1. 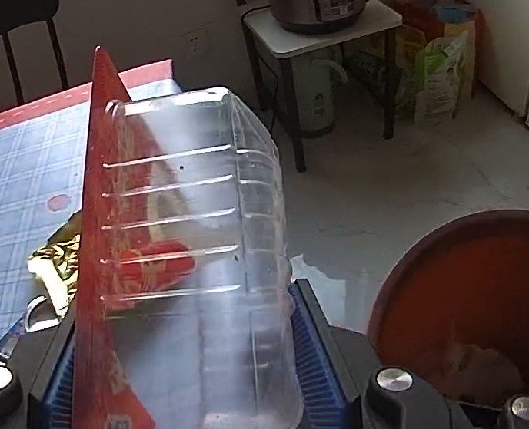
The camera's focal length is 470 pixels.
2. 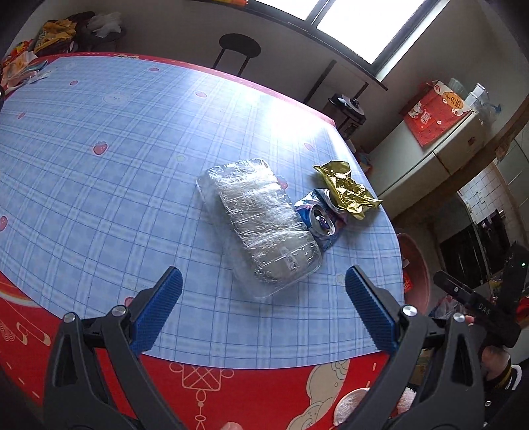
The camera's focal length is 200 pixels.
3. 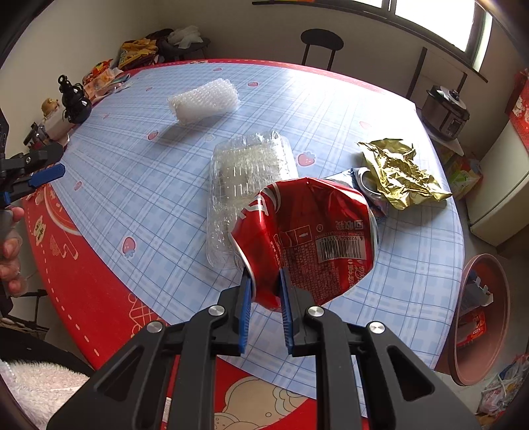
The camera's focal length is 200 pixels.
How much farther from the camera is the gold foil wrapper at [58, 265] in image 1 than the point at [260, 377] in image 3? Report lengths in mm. 218
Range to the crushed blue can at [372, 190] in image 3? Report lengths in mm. 228
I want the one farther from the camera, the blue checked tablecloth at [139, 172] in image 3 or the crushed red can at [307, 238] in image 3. blue checked tablecloth
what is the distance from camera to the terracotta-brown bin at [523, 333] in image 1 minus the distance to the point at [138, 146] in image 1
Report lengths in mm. 313
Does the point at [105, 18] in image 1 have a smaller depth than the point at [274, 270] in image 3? No.
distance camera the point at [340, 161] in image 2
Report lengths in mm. 407
